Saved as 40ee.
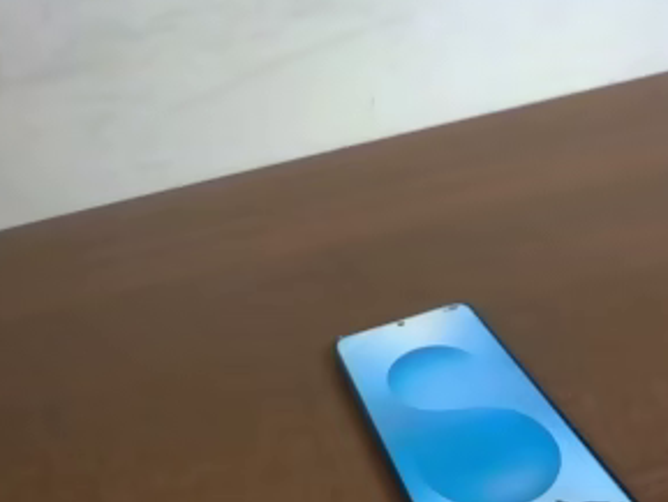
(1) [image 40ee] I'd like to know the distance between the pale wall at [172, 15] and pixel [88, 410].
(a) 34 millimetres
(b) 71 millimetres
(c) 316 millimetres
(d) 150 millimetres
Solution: c
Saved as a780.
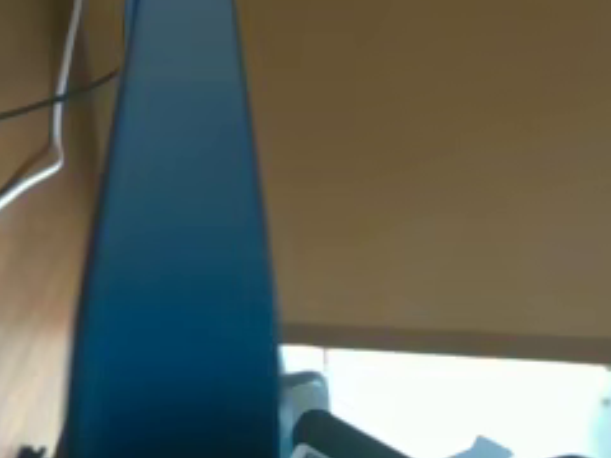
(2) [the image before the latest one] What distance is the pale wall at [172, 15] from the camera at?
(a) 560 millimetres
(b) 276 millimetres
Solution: a
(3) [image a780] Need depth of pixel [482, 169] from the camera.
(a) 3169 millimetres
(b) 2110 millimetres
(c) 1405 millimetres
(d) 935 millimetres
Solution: d
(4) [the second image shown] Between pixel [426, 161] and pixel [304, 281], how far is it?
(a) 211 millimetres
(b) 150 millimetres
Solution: a
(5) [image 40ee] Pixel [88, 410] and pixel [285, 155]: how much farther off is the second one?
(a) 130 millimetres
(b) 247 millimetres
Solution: b
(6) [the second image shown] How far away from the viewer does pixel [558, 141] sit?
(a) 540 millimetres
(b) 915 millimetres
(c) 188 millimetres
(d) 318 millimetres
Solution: b
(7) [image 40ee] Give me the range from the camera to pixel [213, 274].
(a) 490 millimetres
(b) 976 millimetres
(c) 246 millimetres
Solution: a
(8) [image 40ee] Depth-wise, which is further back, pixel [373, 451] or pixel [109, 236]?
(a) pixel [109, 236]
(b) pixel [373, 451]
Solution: a
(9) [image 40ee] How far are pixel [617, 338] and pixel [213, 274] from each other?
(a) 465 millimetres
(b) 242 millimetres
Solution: b
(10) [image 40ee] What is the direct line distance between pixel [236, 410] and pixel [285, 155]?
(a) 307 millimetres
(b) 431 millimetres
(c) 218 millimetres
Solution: a
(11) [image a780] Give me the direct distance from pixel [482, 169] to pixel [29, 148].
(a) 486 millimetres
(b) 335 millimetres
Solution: a
